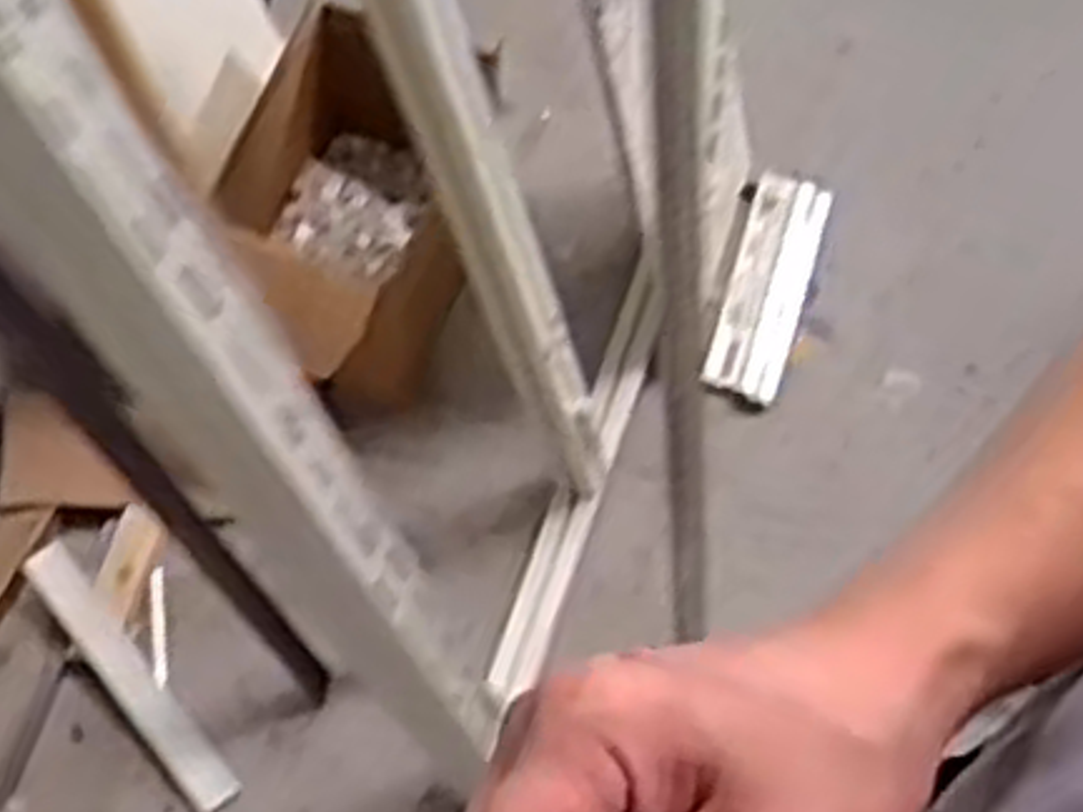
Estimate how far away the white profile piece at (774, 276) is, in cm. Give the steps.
Edge pixels: (796, 176), (739, 404)
Real span ≈ 25.9 cm
Apparent span = √((796 − 739)² + (404 − 176)²) = 235 px
Focal length ≈ 1620 px
Distance from the camera = focal length × real span ÷ apparent span = 1620 × 25.9 ÷ 235 = 178.5 cm
